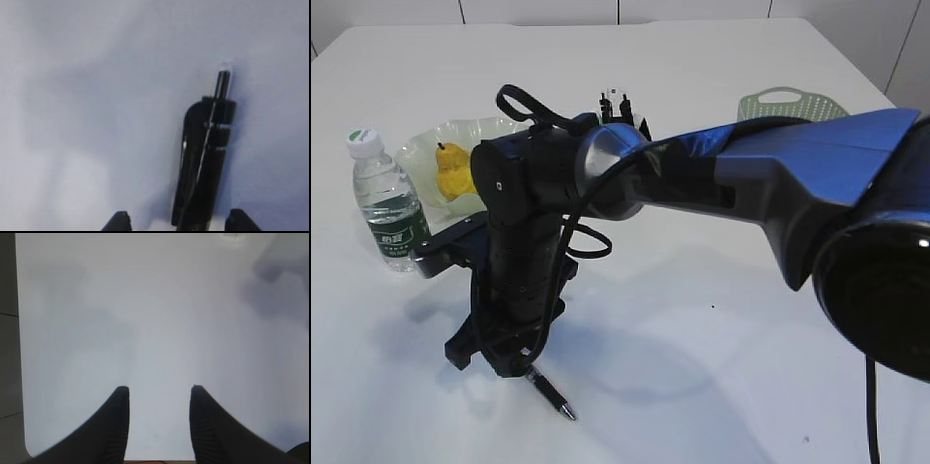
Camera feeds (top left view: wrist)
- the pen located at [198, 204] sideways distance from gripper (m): 0.008 right
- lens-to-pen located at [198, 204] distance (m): 0.119
